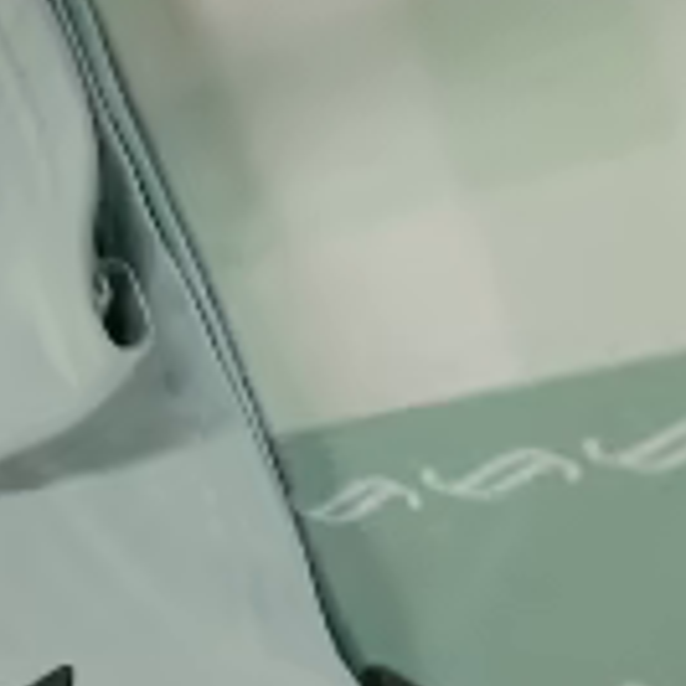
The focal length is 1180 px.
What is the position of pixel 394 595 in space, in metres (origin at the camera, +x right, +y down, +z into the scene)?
(0.013, 0.061, 0.285)

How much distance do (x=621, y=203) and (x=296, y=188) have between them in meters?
0.068

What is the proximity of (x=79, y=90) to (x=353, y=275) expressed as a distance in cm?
7.6

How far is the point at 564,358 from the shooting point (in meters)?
0.250

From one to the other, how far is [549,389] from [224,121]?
9.0cm

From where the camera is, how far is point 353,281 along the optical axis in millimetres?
263

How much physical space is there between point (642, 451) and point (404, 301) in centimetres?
5.8

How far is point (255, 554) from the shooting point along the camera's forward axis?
0.298m

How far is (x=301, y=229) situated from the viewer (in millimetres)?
264

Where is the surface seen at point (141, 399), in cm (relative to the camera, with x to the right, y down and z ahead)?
(-5.0, 1.4, 29.5)

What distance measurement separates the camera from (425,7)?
0.778ft

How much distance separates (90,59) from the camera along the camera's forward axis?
0.268 meters

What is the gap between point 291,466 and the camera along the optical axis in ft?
0.933

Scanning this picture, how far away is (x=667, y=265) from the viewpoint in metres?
0.237

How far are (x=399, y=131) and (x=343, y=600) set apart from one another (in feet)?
0.381

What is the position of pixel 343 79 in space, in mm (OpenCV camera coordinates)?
(0, -53, 249)

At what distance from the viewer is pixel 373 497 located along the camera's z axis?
278mm

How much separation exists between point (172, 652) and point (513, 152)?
0.548ft
